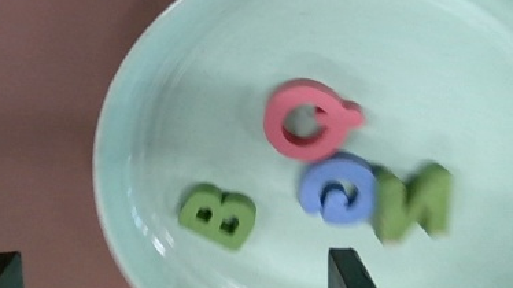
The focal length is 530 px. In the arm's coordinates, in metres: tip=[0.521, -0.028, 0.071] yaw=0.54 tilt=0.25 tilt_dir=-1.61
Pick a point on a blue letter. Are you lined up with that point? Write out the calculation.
Blue letter: at (338, 188)
Going straight down, the gripper lands at: (204, 158)
Gap right in the image ≈ 0.056 m
Gap up in the image ≈ -0.008 m
Image right, in the arm's axes = (cos(yaw), sin(yaw)) = (cos(0.54), sin(0.54)) = (0.858, 0.514)
Image up, in the arm's axes = (-sin(yaw), cos(yaw)) = (-0.514, 0.858)
Move = gap right * image right + gap up * image up = 0.056 * (0.858, 0.514) + (-0.008) * (-0.514, 0.858) = (0.052, 0.022) m
Goal = tip + move = (0.521, -0.028) + (0.052, 0.022) = (0.573, -0.006) m
Length of the move = sqrt(0.052^2 + 0.022^2) = 0.056 m
Lined up (within 0.02 m)? 0.056 >= 0.02, so no
